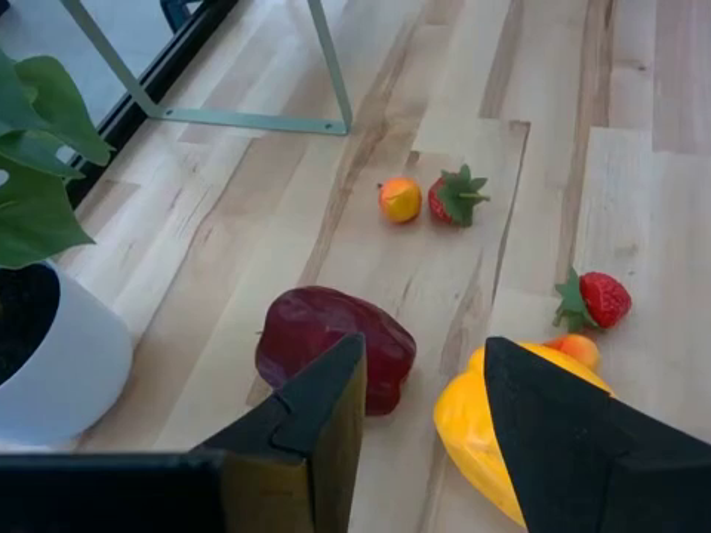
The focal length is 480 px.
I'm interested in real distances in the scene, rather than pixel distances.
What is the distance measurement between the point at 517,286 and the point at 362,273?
10.2 cm

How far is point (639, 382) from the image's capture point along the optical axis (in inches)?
9.77

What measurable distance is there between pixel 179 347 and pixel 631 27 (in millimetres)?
453

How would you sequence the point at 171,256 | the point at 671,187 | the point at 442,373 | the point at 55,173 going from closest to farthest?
the point at 55,173 → the point at 442,373 → the point at 671,187 → the point at 171,256

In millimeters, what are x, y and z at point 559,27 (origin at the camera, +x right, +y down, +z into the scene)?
(186, -218, 425)

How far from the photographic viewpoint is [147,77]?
0.49 metres

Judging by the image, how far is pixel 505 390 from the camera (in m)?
0.09

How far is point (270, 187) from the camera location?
38.9 cm

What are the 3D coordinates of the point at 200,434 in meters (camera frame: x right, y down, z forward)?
(-0.091, 0.100, 0.287)

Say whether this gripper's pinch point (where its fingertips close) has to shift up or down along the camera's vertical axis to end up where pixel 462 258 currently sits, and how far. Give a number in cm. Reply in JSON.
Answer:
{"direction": "up", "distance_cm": 2.5}

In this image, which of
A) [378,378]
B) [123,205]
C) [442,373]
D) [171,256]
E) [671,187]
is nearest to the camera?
[378,378]

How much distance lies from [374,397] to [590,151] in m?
0.24

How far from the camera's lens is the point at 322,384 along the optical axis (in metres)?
0.08

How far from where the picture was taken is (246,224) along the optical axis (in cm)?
37.3

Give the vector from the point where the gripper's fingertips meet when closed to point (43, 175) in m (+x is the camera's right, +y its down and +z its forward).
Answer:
(-0.139, -0.056, 0.087)

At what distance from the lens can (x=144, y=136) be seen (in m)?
0.46

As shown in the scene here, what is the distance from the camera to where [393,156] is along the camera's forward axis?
0.38 metres

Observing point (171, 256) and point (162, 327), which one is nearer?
point (162, 327)

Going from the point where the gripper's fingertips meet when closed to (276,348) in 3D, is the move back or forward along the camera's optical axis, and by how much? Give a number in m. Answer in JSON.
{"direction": "forward", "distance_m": 0.133}

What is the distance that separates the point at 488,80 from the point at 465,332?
0.777 feet

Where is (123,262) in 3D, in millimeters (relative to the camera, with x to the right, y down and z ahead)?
(-177, -3, 377)

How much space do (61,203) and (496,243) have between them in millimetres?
243

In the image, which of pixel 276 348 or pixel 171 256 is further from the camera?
pixel 171 256

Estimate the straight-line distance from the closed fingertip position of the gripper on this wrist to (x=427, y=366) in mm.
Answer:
177

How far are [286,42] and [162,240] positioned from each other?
256mm

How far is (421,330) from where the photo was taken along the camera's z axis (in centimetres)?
29.3
